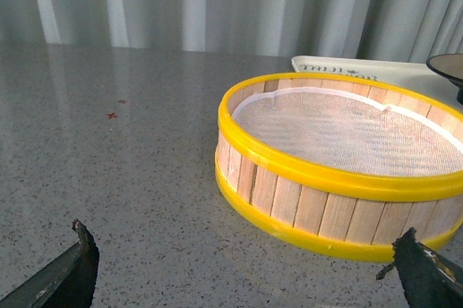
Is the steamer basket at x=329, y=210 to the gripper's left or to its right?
right
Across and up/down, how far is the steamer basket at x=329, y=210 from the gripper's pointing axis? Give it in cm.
6.9 centimeters right; 7.0 centimeters down
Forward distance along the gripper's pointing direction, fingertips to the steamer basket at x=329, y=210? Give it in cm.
~11.5 centimeters
